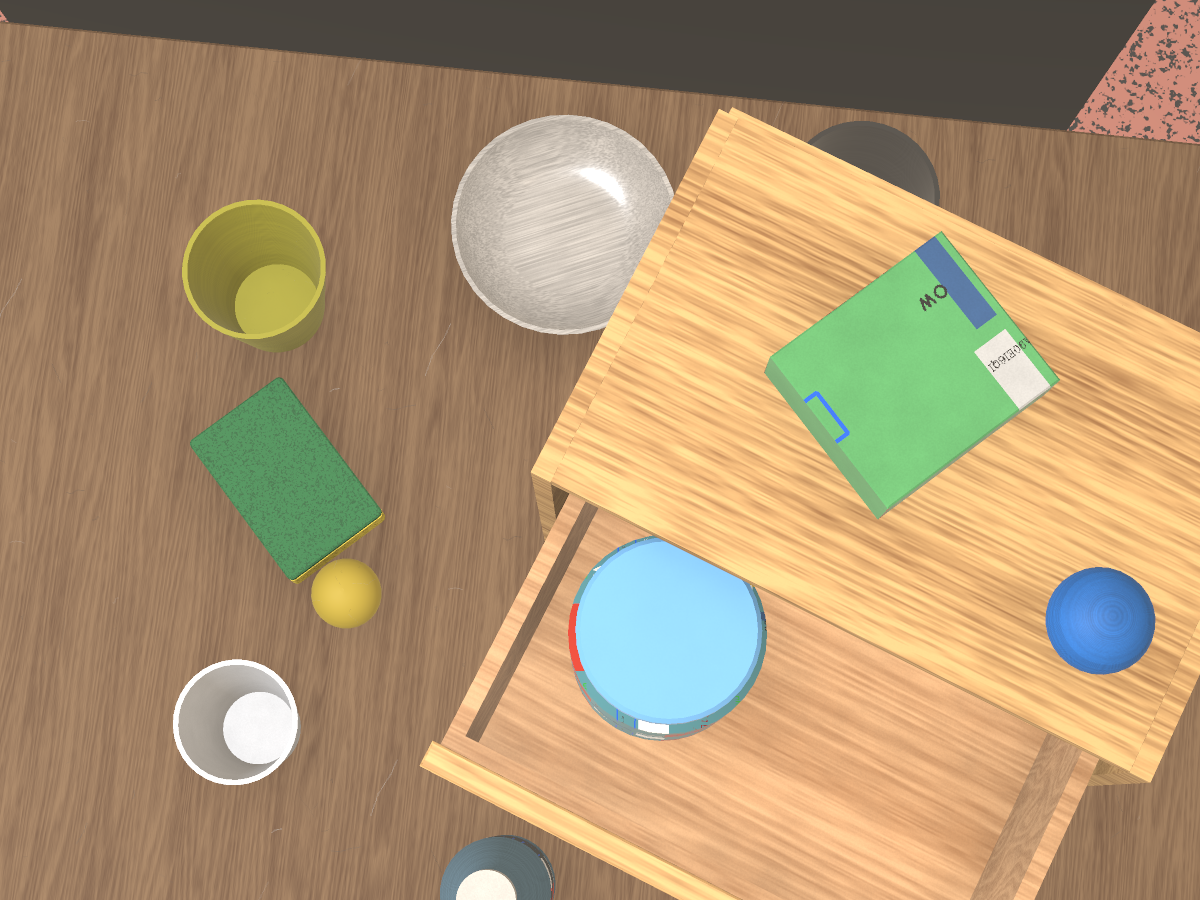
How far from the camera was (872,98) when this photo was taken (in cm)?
199.9

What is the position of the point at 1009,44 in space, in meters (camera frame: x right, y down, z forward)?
(0.357, -0.354, 1.830)

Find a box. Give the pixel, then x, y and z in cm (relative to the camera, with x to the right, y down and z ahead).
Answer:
(909, 374), at (12.9, -3.1, 87.2)

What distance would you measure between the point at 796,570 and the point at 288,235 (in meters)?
0.514

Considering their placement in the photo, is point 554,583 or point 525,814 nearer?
point 525,814

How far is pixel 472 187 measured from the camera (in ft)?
4.352

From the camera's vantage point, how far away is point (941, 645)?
2.908 ft

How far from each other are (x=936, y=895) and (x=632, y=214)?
0.518m

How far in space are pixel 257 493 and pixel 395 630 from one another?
12.0cm

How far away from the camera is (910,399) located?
87.0 centimetres

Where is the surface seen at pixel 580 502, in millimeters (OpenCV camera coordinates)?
(-9, 23, 932)

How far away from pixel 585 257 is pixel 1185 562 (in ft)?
1.780

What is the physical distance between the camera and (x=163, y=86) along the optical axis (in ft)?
4.467

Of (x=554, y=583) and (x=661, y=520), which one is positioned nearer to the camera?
(x=661, y=520)

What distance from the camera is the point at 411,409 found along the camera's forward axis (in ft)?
4.348

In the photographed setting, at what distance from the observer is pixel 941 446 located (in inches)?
34.13

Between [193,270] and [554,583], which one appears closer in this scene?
[554,583]

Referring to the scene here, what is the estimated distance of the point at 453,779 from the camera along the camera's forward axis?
0.888 m
